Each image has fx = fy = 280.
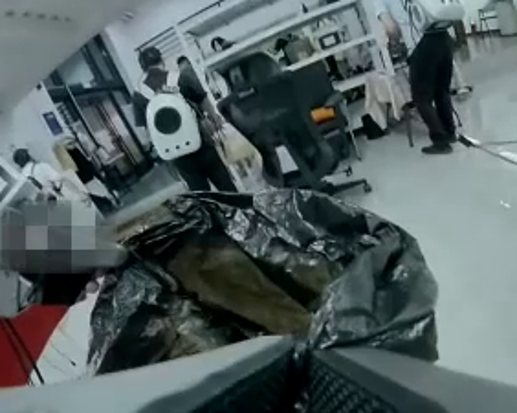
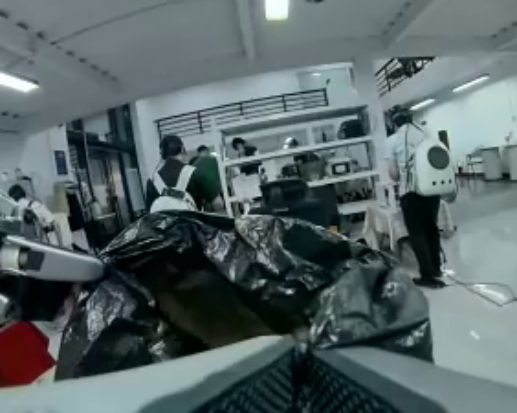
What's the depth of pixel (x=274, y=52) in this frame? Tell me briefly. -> 3.47 meters.
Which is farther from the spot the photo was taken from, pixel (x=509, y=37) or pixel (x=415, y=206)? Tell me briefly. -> Pixel (x=509, y=37) is further away.
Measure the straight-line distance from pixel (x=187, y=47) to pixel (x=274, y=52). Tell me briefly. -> Looks like 1.15 meters.
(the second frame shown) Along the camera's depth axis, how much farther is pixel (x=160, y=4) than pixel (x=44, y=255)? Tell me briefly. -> Looks like 1.87 meters.
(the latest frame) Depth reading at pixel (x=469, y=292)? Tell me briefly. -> Roughly 1.79 meters from the viewpoint.
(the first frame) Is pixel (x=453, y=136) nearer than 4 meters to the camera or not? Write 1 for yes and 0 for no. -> 1
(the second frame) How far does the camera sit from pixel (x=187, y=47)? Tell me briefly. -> Its depth is about 3.04 meters.
